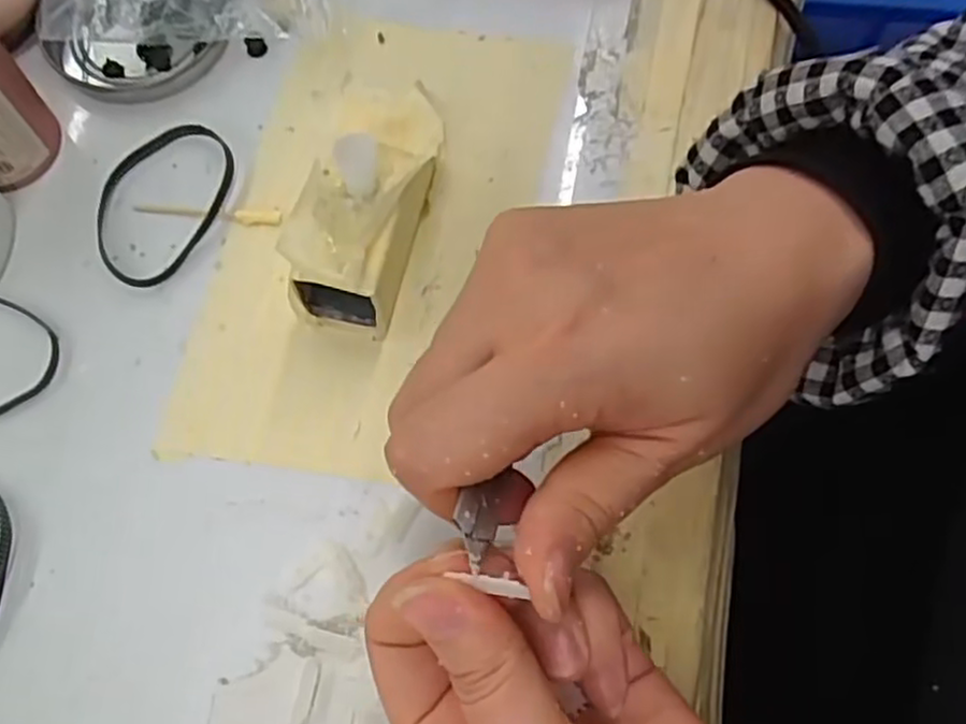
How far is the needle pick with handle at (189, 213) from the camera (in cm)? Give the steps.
Opposite edges: (133, 210), (282, 217)
Physical size ≈ 5.8 cm
Size in pixels = √((282 − 133)² + (217 − 210)²) = 149 px
Focal length ≈ 770 px
Distance = focal length × physical size / size in pixels = 770 × 5.8 / 149 = 30.0 cm
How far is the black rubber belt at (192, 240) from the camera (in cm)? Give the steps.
Opposite edges: (213, 131), (107, 270)
Physical size ≈ 6.8 cm
Size in pixels = √((213 − 107)² + (270 − 131)²) = 175 px
Distance = focal length × physical size / size in pixels = 770 × 6.8 / 175 = 29.9 cm
